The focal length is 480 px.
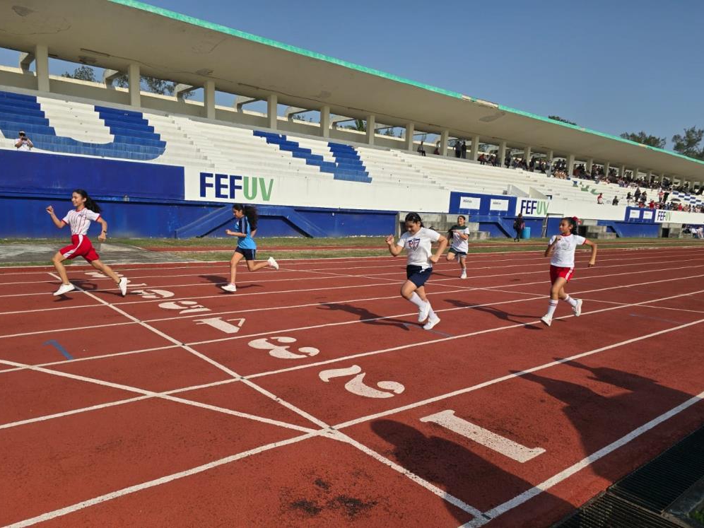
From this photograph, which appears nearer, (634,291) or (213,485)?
(213,485)

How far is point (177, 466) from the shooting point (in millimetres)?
3292

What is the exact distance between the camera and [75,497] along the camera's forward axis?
289 centimetres

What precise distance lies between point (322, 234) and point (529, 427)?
21.5m

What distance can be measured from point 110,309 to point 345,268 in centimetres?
765

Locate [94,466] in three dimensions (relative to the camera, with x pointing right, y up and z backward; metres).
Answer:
(-1.74, -1.37, -3.24)

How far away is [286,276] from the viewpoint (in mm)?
12337

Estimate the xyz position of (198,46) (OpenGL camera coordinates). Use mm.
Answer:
(-7890, 11224, -24711)

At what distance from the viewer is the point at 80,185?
1839 centimetres

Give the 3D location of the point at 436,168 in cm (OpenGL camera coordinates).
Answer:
(657, 743, -3747)

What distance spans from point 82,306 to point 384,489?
6.84 meters

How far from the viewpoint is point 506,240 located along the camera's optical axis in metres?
31.6

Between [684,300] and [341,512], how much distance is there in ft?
38.8

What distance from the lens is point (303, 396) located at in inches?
180

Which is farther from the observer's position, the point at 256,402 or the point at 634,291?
the point at 634,291

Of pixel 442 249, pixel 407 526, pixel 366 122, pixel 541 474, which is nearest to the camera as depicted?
pixel 407 526

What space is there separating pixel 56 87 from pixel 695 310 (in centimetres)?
3021

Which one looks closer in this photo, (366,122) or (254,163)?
(254,163)

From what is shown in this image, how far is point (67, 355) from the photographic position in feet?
18.0

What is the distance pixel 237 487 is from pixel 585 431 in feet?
9.56

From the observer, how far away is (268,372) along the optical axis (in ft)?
17.1

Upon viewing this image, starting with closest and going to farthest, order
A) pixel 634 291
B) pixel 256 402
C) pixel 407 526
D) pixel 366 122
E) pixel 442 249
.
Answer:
pixel 407 526, pixel 256 402, pixel 442 249, pixel 634 291, pixel 366 122

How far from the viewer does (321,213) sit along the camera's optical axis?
992 inches
